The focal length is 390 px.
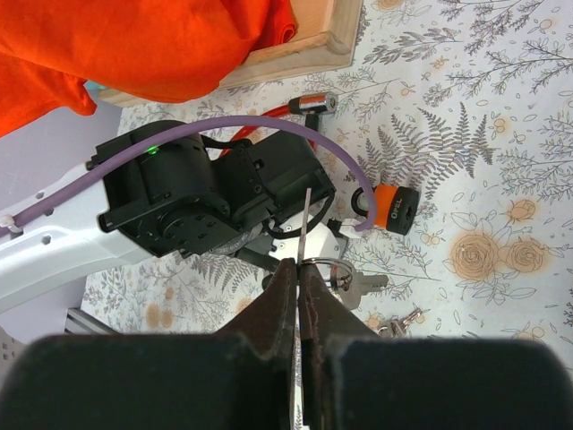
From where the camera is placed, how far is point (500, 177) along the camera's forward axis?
33.9 cm

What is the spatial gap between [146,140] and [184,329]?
0.400 m

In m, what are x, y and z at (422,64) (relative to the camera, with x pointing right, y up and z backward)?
(0.144, 0.160, -0.406)

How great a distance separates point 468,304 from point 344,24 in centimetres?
33.1

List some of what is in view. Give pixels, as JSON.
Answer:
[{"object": "thin key", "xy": [306, 224]}]

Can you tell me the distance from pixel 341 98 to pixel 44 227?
34.4 cm

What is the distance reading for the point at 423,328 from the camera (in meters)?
0.361

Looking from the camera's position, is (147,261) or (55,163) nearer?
(147,261)

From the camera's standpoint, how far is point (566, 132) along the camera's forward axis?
0.311 m

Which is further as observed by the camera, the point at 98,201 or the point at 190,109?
the point at 190,109

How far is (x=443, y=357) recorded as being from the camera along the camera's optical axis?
3.2cm

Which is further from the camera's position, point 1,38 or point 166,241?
point 1,38

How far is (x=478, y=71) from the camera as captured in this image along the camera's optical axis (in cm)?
36.7

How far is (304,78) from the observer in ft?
1.672

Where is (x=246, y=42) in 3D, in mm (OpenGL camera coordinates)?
(-50, 219, -495)

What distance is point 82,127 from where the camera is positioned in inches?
31.84

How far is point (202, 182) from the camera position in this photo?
247mm

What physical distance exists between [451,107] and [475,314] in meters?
0.201
